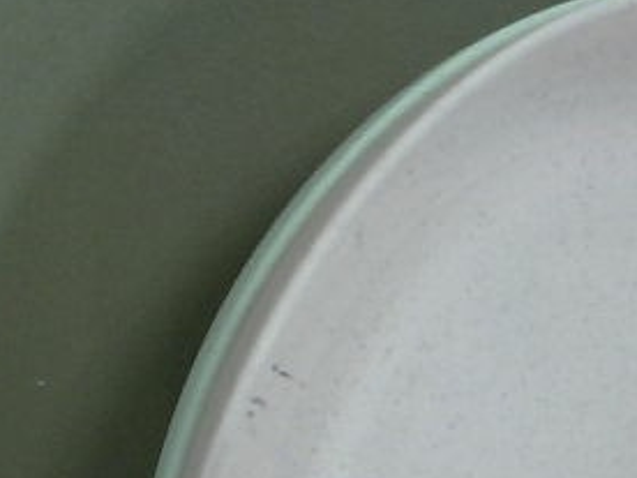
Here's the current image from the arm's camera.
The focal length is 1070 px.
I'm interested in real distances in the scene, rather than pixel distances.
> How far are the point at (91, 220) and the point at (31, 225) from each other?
It comes to 11 mm.
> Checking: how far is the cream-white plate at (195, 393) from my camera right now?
That's 174 mm.
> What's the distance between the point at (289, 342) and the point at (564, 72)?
I get 71 mm.
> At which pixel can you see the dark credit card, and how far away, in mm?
I don't see the dark credit card anywhere in the frame.
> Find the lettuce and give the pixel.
I can't spot any lettuce.
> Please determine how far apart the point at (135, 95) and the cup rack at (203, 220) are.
I don't see a cup rack.
